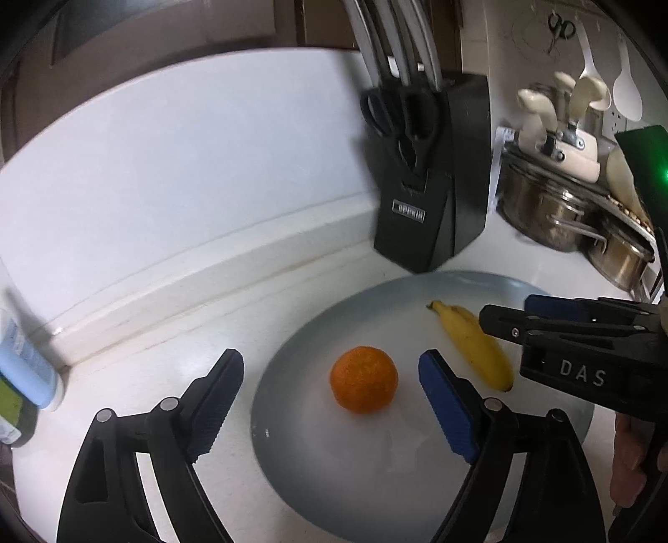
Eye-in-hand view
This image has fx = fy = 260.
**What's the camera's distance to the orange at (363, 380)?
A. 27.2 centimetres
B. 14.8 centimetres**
B. 14.8 centimetres

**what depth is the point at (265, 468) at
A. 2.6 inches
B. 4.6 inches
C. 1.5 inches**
B. 4.6 inches

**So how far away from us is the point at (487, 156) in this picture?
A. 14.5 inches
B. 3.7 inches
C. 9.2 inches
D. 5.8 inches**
C. 9.2 inches

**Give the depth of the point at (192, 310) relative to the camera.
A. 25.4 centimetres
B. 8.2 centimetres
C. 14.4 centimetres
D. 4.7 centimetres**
A. 25.4 centimetres

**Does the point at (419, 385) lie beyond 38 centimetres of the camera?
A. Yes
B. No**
B. No

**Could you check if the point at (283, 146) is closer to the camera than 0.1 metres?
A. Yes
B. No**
B. No

